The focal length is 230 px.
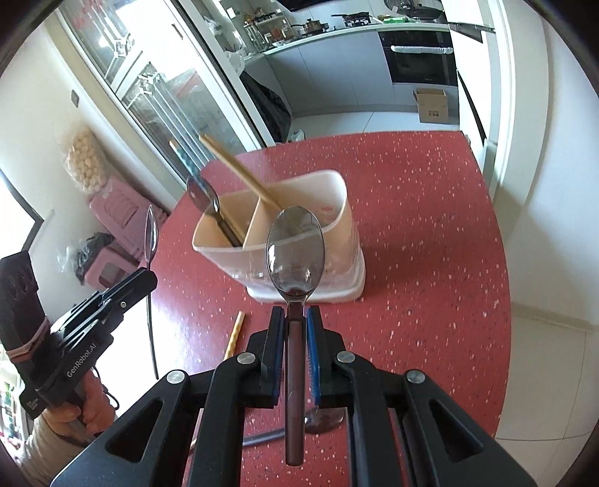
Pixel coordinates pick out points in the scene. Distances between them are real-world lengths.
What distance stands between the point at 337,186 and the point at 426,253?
0.491 ft

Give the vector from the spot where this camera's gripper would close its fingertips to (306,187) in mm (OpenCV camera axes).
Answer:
(11, -103, 89)

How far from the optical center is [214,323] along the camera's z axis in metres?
0.32

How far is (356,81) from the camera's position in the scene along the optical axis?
1387 millimetres

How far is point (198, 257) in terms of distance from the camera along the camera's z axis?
424 millimetres

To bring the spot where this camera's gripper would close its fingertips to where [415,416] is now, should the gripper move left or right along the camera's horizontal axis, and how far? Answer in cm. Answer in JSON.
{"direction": "right", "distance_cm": 3.4}

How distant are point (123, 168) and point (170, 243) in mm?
1188

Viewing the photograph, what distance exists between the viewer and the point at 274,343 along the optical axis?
0.09 metres

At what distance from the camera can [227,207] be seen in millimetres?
245

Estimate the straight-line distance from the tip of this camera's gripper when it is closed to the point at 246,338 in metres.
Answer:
0.18

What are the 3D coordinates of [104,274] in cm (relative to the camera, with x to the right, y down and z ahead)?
(-127.9, 12.7, 116.9)

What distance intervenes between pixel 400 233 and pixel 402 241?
12 millimetres

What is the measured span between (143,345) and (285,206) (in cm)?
37.7

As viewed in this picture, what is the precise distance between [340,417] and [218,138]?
90.6 cm

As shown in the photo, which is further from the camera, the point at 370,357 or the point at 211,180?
the point at 211,180

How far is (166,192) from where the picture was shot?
3.713ft

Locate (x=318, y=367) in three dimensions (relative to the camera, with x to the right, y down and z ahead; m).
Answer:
(0.009, 0.039, 0.074)

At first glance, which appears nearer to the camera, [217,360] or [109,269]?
[217,360]

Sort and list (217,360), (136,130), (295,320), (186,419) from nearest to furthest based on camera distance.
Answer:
(186,419)
(295,320)
(217,360)
(136,130)

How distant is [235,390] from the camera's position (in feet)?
0.20

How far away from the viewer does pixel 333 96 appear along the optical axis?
1620 millimetres

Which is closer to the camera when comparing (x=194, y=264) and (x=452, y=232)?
(x=452, y=232)

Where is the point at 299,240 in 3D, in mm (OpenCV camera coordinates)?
(3, -8, 122)

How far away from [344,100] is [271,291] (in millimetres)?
1968

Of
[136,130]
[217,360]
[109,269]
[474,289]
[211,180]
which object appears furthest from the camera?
[109,269]

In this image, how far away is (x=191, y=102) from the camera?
637 mm

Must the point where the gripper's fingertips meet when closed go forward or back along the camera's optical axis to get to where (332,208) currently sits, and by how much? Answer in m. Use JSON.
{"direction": "forward", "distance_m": 0.100}
